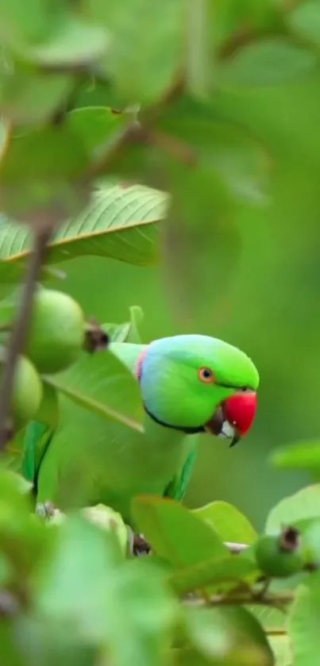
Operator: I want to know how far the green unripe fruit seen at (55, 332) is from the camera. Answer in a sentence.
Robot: The scene depth at the green unripe fruit seen at (55, 332) is 79.6 centimetres.
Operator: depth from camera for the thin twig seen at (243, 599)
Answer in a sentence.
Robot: The distance from the camera to the thin twig seen at (243, 599) comes out to 79.3 centimetres.
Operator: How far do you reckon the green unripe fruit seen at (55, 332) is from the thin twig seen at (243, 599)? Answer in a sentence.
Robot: The direct distance between the green unripe fruit seen at (55, 332) and the thin twig seen at (243, 599) works out to 13.9 centimetres.
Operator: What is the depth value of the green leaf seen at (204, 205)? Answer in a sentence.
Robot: The z-distance from the camera to the green leaf seen at (204, 205) is 75.0 centimetres.
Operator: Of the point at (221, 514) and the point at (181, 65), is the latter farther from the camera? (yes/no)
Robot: no
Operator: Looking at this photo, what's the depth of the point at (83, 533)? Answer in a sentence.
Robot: Measured from the camera, the point at (83, 533) is 71.4 centimetres away.
